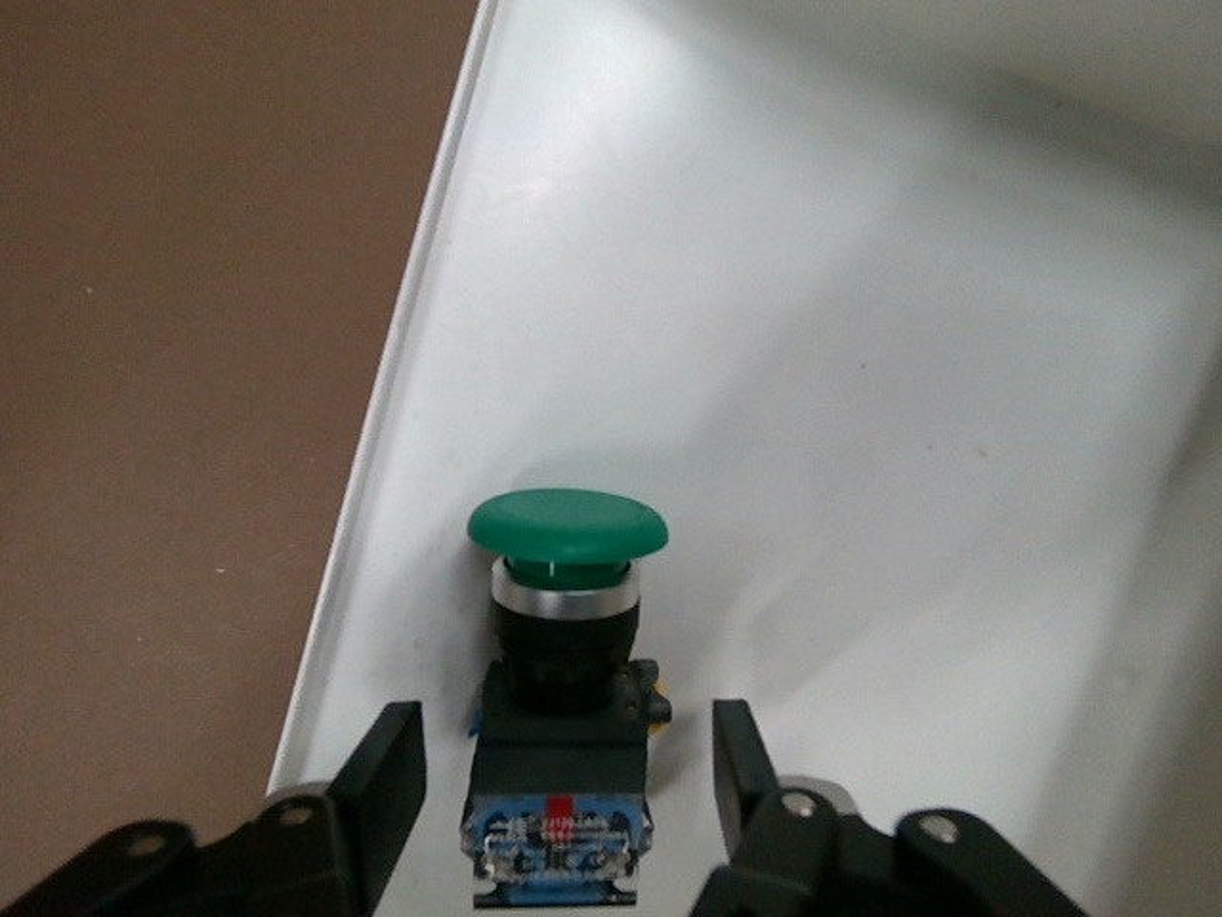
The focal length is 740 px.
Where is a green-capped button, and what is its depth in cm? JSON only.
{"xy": [562, 539], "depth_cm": 13.1}
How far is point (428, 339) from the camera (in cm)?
15.2
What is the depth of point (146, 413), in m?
0.231
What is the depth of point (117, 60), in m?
0.216
